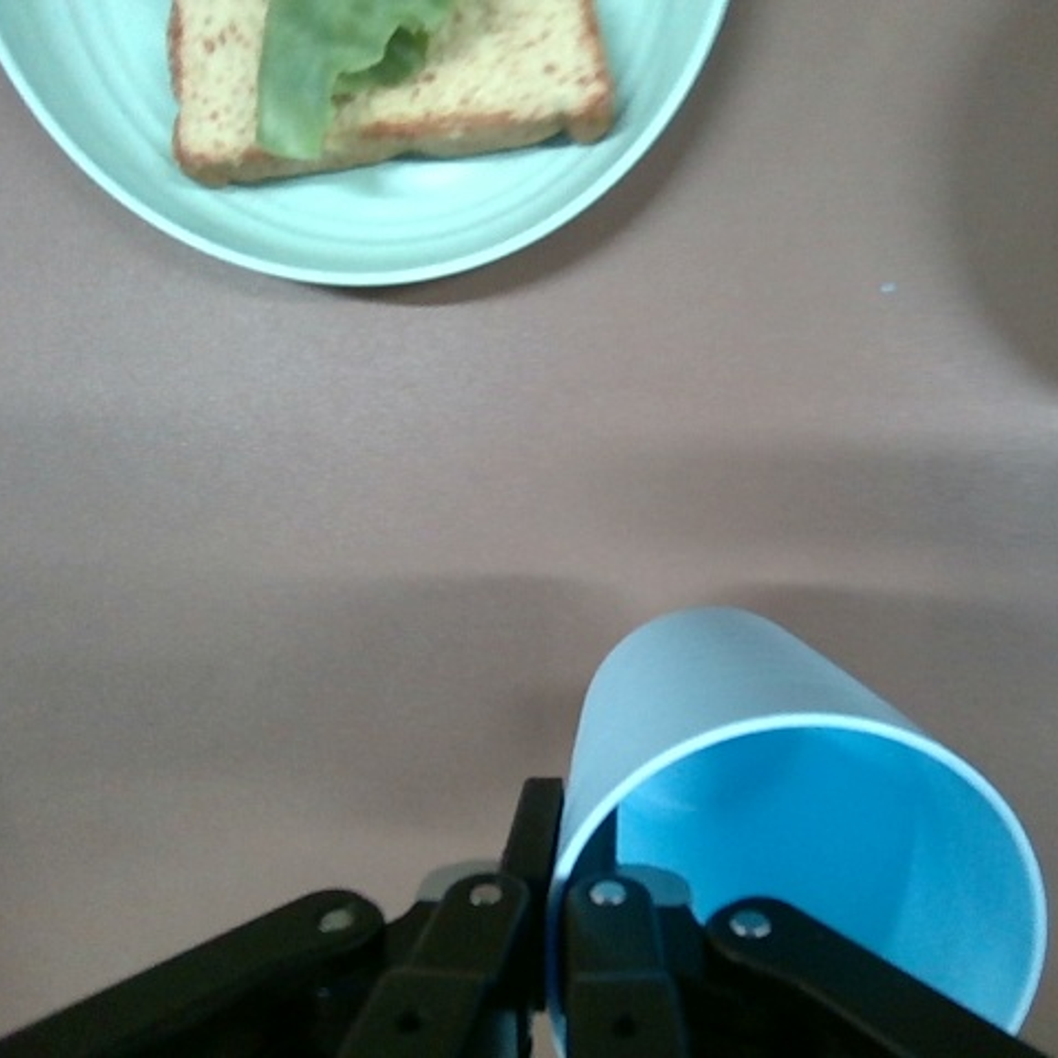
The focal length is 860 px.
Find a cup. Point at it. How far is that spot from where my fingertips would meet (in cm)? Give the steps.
Where the fingertips would meet: pixel (568, 861), depth ≈ 16.4 cm
Cup: pixel (754, 772), depth ≈ 20.7 cm
Forward = object depth − fingertip depth = 20.7 − 16.4 = 4.3 cm
Right of the fingertips ≈ 4.3 cm
Down from the fingertips ≈ -0.6 cm
Distance = √(forward² + right² + down²) = √(4.3² + 4.3² + (-0.6)²) = 6.1 cm
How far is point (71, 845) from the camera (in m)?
0.27
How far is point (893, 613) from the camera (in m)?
0.26
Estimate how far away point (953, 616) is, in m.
0.26
